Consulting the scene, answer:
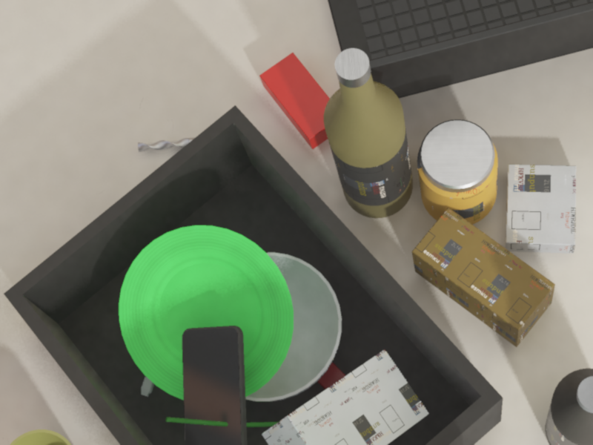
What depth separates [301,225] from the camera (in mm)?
1401

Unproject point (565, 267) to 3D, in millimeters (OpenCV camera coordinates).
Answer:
(279, 47, 1351)

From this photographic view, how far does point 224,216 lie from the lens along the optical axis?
1416 millimetres

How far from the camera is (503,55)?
4.384 ft

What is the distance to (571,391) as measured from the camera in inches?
45.49

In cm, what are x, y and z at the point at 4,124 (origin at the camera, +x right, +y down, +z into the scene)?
(-33.5, -11.3, 149.2)

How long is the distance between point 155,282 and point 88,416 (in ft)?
0.59

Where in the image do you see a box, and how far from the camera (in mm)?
(354, 410), 1204 mm

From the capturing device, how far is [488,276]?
1284 millimetres

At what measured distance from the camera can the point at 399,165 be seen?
128.7cm

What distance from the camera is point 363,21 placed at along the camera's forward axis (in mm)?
1459

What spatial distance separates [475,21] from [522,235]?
26.0 cm

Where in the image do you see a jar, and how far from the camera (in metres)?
(458, 170), 1.277 metres

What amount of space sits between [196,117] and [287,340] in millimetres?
324

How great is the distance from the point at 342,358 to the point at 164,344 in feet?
0.61

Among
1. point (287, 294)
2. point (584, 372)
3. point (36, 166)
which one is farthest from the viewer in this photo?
point (36, 166)

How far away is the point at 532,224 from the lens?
1339 mm

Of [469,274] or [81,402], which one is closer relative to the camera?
[469,274]

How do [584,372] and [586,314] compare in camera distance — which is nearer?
[584,372]
